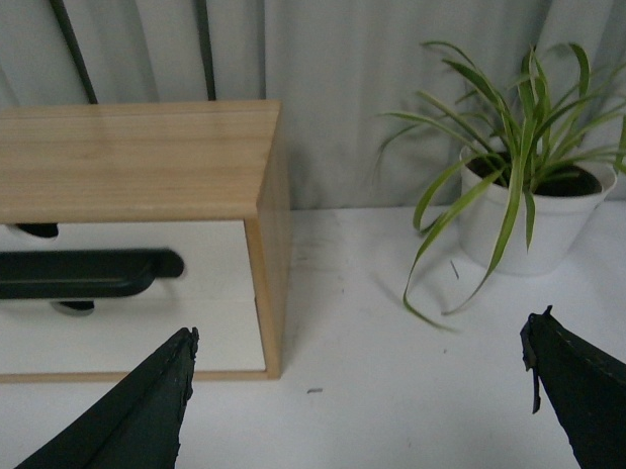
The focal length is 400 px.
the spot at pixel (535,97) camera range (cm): 46
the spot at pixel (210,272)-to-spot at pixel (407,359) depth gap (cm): 11
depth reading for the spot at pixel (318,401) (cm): 39
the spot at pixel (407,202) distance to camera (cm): 67
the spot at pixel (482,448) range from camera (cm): 35
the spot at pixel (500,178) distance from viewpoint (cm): 50
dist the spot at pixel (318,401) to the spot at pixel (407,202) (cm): 38
